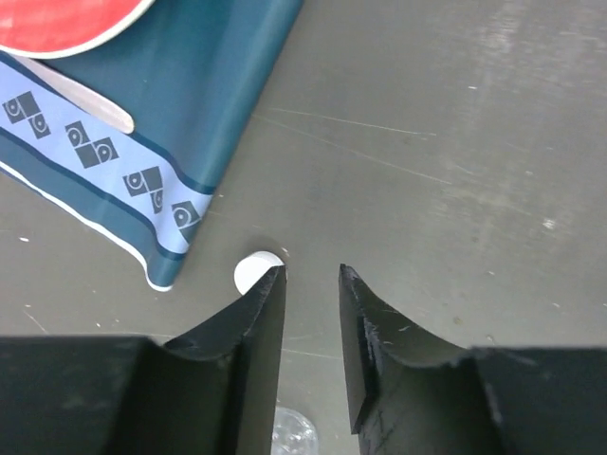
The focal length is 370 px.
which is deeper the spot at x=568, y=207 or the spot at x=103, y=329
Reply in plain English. The spot at x=103, y=329 is more distant.
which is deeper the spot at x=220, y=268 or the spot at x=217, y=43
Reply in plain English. The spot at x=220, y=268 is more distant.
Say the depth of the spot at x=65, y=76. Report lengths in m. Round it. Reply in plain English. The camera is 0.24 metres from the spot at x=65, y=76.
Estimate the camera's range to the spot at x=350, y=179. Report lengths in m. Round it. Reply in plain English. Depth: 0.21 metres.
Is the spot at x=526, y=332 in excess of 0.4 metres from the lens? no
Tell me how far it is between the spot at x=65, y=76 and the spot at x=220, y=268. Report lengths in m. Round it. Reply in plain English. About 0.16 metres apart.
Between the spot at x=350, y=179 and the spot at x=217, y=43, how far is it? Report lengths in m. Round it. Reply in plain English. About 0.11 metres apart.
